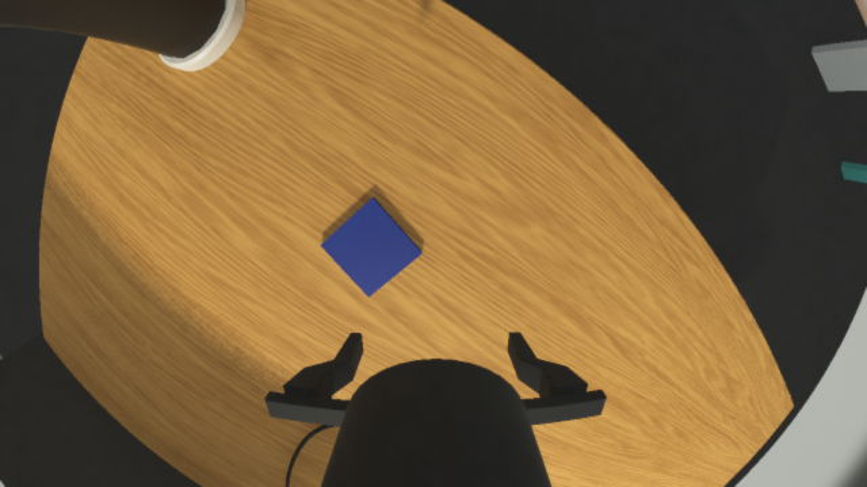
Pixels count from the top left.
Relative to the end effector, the tile at (371, 248) falls on the left.
Distance from the claw tips to the surface at (541, 140) is estimated at 16.7 cm.
In the pointing direction, the distance still to close between the jaws and the tile at (371, 248) is 9.5 cm.
Judging by the wrist camera, the tool tip reaches alignment with the surface at (714, 326) by moving down.
The sideways correction needed to align the end effector with the surface at (714, 326) is 32.8 cm right.
The sideways correction needed to align the end effector with the surface at (207, 315) is 21.7 cm left.
Ignoring sideways offset, the surface at (714, 326) is ahead of the fingertips along the approach axis by 11.2 cm.
Looking down the gripper's axis, the fingertips are behind the surface at (207, 315) by 9.8 cm.
